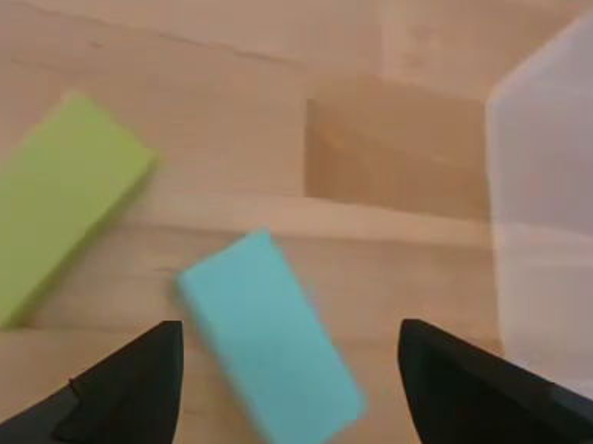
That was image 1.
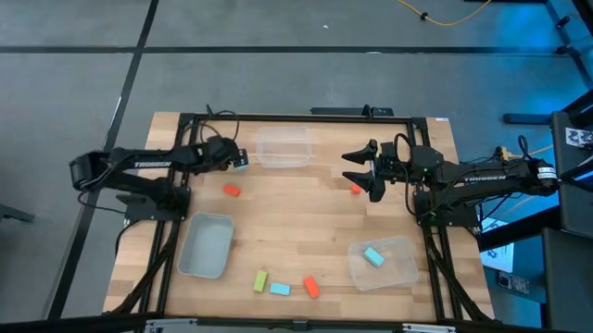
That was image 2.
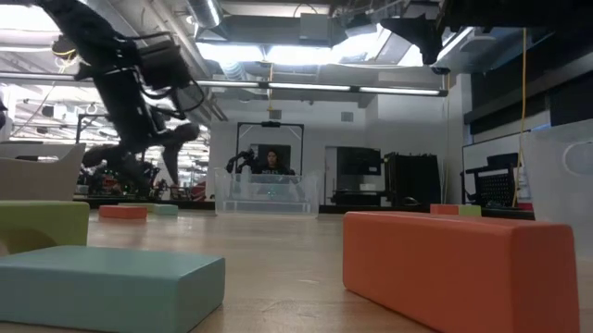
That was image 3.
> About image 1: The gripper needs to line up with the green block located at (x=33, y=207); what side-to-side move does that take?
left: 6.2 centimeters
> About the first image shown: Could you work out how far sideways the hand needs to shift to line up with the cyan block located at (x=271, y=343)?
left: 0.1 centimeters
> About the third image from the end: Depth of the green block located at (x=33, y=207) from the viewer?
12.6 centimeters
